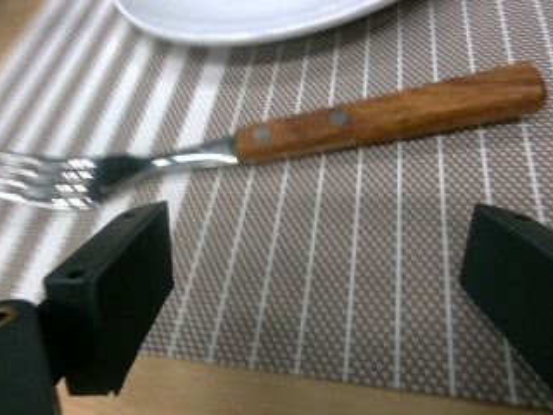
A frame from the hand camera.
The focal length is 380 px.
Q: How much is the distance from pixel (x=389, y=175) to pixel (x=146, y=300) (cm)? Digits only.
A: 8.4
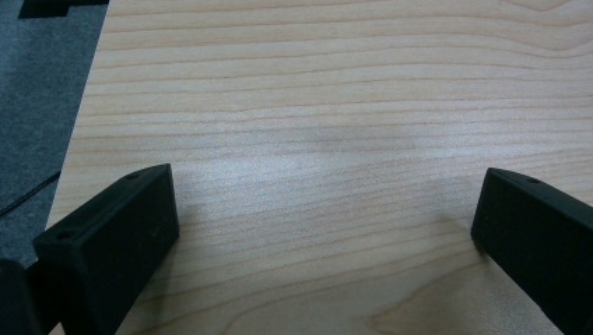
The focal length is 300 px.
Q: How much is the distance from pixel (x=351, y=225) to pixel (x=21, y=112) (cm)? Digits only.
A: 127.0
